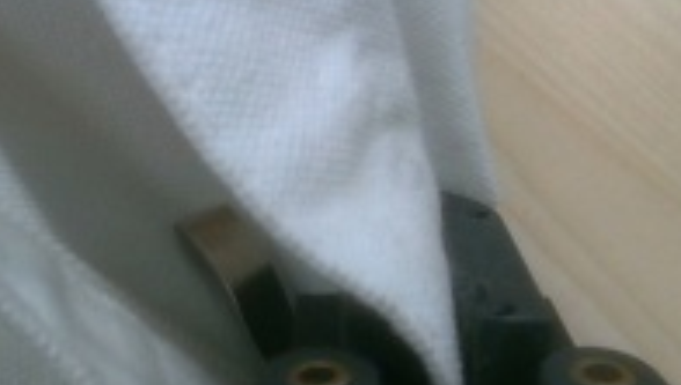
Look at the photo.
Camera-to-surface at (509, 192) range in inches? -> 5.6 in.
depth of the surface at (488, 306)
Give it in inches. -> 3.1 in.
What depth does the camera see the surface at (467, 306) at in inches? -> 3.1 in.
